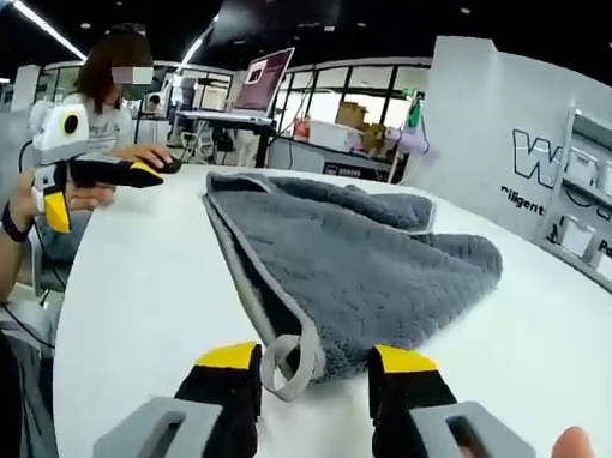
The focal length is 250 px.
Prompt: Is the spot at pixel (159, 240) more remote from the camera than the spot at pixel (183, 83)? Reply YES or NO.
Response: NO

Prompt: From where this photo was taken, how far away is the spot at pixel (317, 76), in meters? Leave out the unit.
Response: 4.72

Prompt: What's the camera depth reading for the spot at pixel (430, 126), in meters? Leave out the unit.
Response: 2.58

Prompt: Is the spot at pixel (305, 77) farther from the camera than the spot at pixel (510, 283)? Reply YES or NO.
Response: YES

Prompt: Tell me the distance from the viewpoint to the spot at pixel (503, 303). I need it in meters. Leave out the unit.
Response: 0.24

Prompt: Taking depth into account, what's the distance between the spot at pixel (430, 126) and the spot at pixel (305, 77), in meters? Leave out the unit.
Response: 3.58

